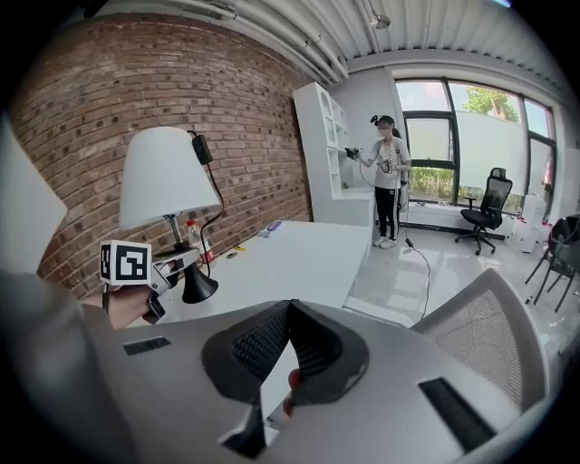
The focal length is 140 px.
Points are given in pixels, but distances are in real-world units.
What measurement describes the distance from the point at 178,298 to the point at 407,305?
148.4 centimetres

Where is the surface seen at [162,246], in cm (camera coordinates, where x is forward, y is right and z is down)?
(52.5, -62.1, 7.0)

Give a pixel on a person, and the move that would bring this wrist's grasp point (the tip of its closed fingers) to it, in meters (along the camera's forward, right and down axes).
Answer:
(385,180), offset (1.182, 1.070, -0.619)

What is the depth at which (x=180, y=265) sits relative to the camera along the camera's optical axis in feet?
0.72

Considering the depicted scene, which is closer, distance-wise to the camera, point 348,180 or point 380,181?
point 380,181

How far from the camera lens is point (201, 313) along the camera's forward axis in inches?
13.50

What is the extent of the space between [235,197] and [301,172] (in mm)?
781

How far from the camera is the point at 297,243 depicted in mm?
638

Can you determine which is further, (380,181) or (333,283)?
(380,181)

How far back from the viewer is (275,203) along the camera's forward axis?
1095 mm

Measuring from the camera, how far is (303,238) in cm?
67.0

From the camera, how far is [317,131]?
107.8 centimetres

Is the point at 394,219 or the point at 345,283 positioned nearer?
the point at 345,283

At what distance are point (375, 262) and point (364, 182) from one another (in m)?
1.21

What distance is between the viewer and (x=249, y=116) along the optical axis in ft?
2.58

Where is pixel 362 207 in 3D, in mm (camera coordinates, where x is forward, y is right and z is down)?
(1134, 655, -213)

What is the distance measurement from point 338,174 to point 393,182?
630 millimetres

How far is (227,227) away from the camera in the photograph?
2.648ft
